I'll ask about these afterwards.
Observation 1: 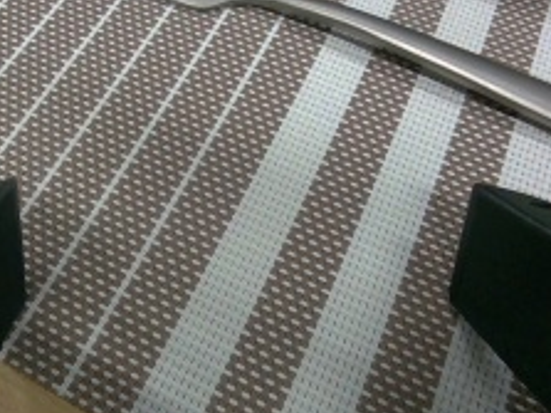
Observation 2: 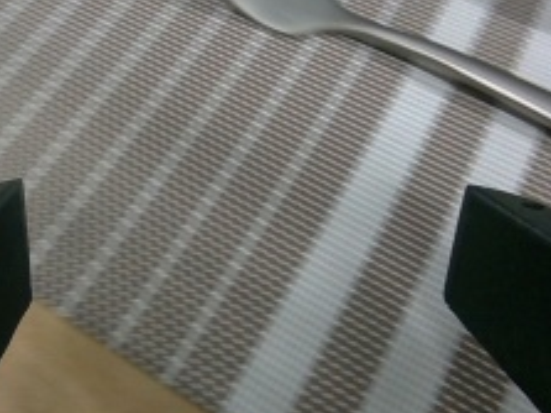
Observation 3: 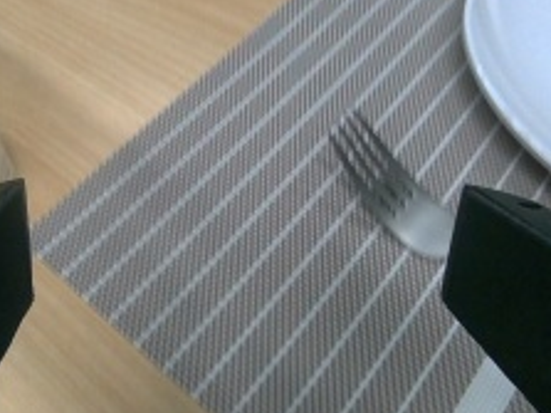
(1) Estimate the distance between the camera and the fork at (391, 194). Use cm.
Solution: 21.2cm
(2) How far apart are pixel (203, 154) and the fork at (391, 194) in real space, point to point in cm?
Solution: 7.5cm
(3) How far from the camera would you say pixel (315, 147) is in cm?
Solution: 22.5cm
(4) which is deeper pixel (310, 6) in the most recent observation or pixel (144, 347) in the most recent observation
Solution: Pixel (310, 6) in the most recent observation
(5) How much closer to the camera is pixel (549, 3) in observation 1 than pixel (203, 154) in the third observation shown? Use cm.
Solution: 7.5cm
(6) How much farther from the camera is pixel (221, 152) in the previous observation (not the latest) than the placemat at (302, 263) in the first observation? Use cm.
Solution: 2.1cm
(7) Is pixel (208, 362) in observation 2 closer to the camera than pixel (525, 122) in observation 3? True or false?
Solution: True
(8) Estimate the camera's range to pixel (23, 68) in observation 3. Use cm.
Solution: 23.8cm
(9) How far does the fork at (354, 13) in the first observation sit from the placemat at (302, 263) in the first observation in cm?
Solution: 6.1cm
